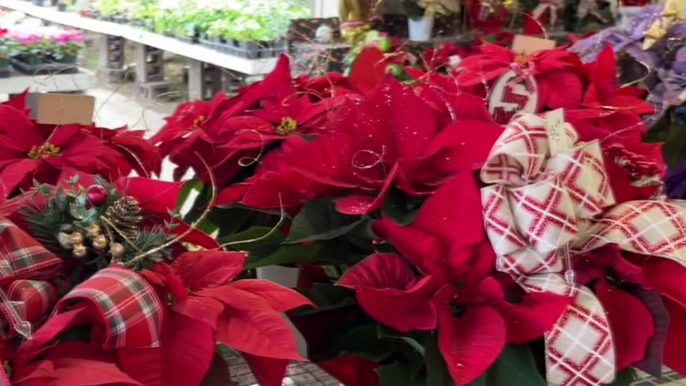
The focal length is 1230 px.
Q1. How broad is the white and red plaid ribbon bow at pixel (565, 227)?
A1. 0.19 m

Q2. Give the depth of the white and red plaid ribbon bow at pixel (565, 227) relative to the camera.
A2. 1.23 m

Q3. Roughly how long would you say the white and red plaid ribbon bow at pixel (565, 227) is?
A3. 0.28 m

